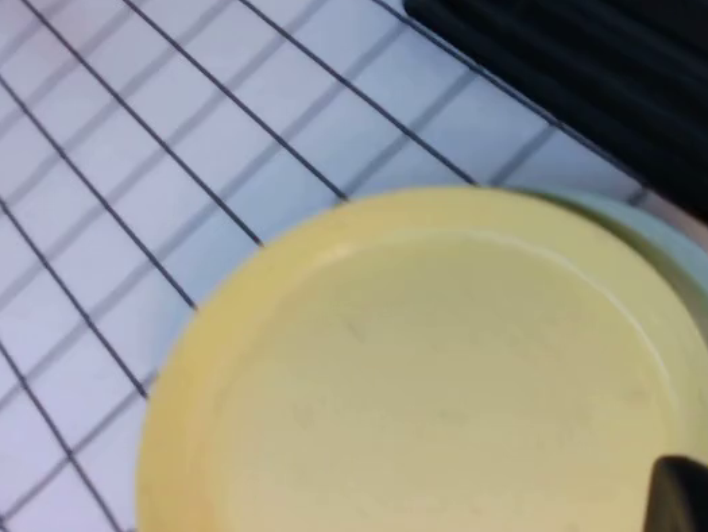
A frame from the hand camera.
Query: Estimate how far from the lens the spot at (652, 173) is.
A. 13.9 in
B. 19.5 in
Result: A
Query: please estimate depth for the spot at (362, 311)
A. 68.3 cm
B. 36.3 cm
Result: B
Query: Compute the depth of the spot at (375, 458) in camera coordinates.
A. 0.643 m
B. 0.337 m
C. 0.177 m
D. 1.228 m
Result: B
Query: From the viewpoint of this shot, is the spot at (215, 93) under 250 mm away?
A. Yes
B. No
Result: B
